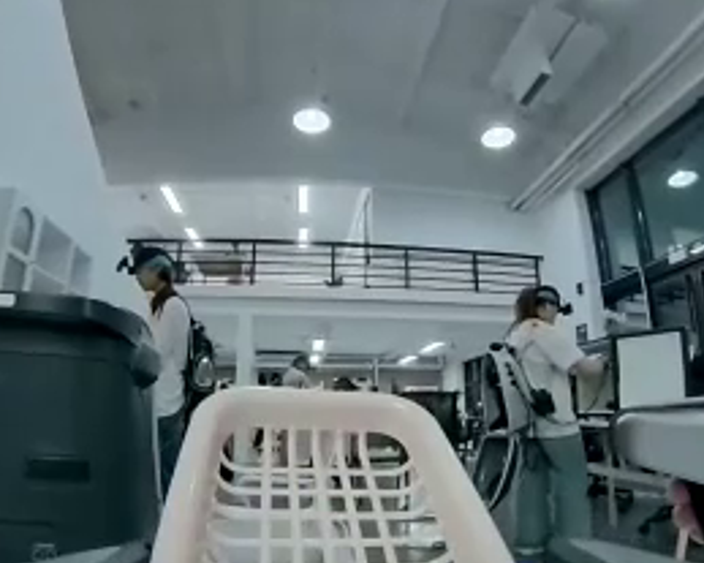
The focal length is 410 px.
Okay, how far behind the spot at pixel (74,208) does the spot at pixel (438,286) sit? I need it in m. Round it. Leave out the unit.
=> 4.1
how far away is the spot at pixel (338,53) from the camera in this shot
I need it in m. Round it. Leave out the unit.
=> 5.3
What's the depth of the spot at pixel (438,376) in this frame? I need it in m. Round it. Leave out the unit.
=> 7.0
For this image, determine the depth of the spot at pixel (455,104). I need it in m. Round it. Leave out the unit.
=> 6.0
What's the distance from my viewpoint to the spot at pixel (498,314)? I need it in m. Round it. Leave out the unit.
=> 6.6
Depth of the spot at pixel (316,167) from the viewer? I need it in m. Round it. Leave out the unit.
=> 6.8
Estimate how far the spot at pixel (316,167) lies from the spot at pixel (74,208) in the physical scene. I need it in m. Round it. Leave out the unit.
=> 4.6
